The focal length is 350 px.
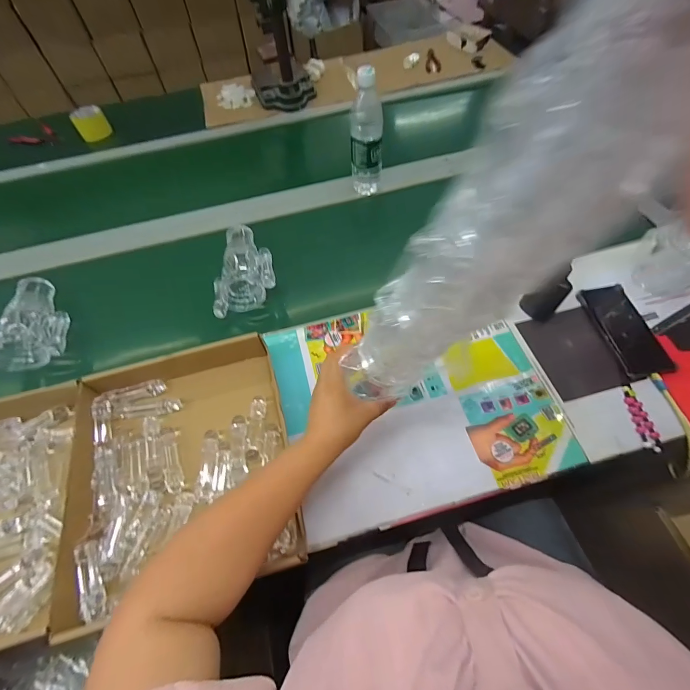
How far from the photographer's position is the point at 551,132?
0.162 m

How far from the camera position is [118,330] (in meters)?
0.694

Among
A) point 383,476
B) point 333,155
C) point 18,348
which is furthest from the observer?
point 333,155

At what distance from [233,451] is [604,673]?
0.423 m

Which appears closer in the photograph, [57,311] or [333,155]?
[57,311]

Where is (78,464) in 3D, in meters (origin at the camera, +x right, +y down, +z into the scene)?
(-0.353, 0.158, 0.459)

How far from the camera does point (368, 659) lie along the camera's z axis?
229mm

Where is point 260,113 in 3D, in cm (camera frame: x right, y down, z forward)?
(-24.8, -67.9, 101.8)

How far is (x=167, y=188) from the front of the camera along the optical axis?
1.502 metres

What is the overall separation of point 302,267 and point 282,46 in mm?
668

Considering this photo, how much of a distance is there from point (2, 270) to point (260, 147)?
0.977 meters

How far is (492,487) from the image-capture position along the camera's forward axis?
0.463 meters

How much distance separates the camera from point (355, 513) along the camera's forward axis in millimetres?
455

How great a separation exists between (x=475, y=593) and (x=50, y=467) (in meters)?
0.571

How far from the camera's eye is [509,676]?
0.681 feet

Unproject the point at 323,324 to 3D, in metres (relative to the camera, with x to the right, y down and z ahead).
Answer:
(-0.038, -0.036, 0.601)

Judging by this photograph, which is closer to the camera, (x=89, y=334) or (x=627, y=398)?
(x=627, y=398)

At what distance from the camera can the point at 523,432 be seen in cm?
49.7

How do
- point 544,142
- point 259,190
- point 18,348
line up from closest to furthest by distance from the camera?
point 544,142
point 18,348
point 259,190

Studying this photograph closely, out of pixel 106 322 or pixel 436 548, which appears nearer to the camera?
pixel 436 548

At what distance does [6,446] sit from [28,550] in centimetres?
15.8

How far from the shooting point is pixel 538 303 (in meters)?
0.564

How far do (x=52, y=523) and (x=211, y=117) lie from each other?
1.054 m
